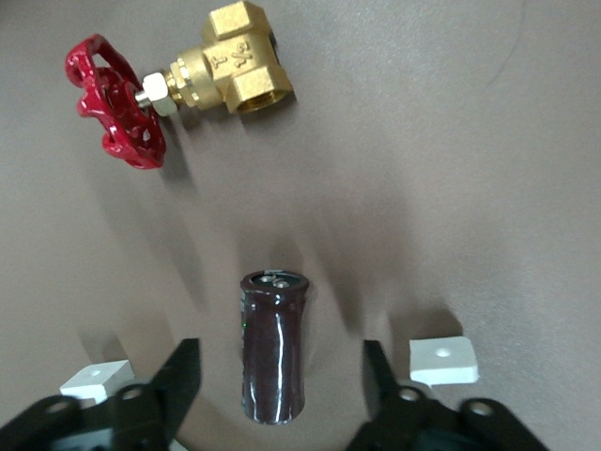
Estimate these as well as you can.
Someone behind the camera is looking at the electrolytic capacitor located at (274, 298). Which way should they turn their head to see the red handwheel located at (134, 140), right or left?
left
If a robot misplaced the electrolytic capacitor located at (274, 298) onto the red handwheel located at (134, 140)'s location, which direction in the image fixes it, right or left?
right
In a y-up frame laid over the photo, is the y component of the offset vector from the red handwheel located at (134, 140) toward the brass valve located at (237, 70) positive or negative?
positive
